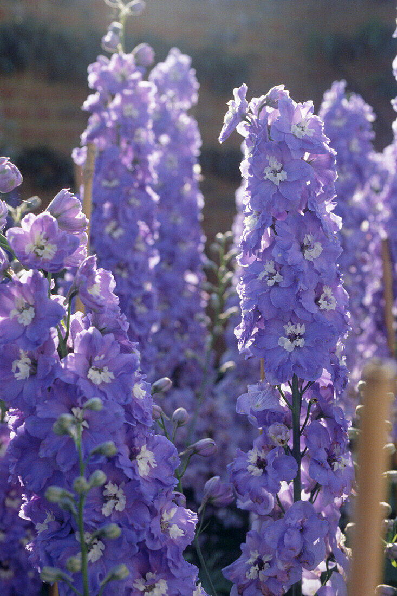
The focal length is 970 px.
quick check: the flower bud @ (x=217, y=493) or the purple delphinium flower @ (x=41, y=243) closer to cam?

the purple delphinium flower

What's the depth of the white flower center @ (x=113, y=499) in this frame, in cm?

74.5 centimeters

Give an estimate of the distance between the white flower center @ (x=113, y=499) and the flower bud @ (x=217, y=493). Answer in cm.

18.9 centimeters

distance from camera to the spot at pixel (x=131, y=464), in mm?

738 millimeters

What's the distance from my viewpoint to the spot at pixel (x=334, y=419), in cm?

85.3 centimeters

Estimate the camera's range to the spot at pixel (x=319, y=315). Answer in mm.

833 millimeters

